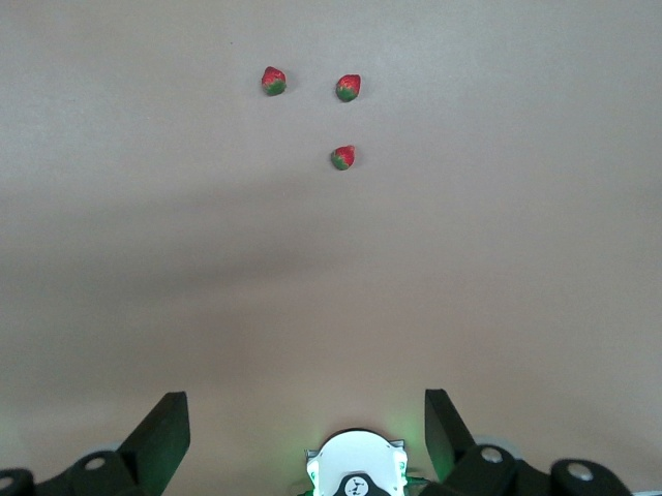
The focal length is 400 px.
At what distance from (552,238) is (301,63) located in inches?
18.34

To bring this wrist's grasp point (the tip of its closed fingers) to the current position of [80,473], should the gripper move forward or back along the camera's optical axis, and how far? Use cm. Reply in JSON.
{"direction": "back", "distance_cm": 6.4}

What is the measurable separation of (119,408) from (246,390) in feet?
0.80

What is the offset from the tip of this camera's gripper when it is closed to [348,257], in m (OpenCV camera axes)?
(0.034, -0.047, 0.477)

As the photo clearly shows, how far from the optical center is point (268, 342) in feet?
2.27

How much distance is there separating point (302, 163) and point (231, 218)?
0.459ft

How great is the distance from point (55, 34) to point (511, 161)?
0.66m

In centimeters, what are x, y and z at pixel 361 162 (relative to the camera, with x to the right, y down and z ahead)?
(4.1, -12.8, 59.2)

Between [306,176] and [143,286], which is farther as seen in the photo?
[143,286]

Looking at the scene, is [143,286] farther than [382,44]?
Yes

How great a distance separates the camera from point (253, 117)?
0.57m

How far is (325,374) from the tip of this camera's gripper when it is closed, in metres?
0.57

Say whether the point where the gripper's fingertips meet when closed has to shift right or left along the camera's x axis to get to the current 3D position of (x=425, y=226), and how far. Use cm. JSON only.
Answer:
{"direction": "right", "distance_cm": 15.4}

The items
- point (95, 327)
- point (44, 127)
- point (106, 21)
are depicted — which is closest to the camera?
point (106, 21)

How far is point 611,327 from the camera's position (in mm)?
684

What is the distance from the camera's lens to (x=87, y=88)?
556mm

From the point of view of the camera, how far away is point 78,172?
0.59 m

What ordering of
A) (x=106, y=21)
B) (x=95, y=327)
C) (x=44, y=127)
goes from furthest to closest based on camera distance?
(x=95, y=327) → (x=44, y=127) → (x=106, y=21)

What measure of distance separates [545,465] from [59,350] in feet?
3.09

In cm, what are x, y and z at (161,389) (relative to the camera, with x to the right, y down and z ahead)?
(-31.2, 25.3, 72.2)

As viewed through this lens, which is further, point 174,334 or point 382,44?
point 174,334

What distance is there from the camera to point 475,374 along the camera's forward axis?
716mm

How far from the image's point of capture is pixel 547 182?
602 mm

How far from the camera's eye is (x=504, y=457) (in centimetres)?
10.2

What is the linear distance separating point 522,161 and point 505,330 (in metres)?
0.29

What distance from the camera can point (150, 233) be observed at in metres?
0.63

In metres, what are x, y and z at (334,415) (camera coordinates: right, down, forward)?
(0.002, 0.311, 0.745)
